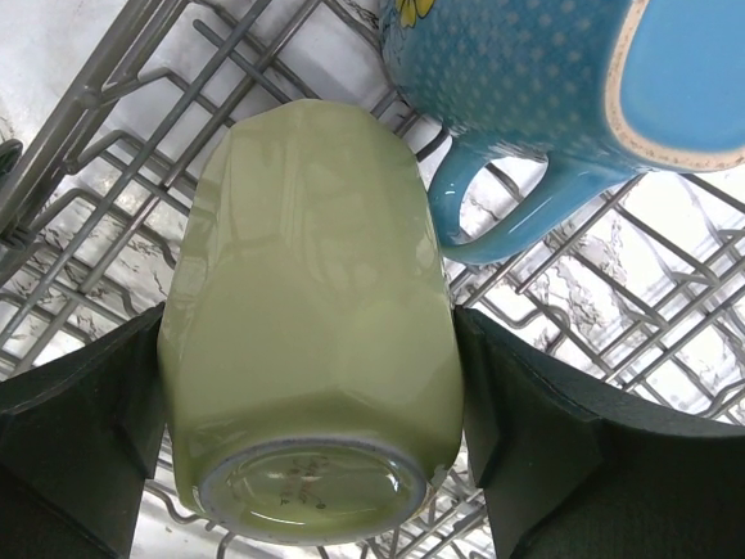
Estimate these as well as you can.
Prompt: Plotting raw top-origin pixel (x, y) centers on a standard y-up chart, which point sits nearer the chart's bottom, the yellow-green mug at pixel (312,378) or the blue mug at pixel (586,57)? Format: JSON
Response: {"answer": "the blue mug"}

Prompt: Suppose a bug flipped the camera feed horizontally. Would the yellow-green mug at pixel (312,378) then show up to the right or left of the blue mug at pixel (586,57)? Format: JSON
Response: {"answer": "right"}

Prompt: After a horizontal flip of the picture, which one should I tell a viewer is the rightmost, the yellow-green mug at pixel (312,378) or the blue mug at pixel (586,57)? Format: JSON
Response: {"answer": "the yellow-green mug"}

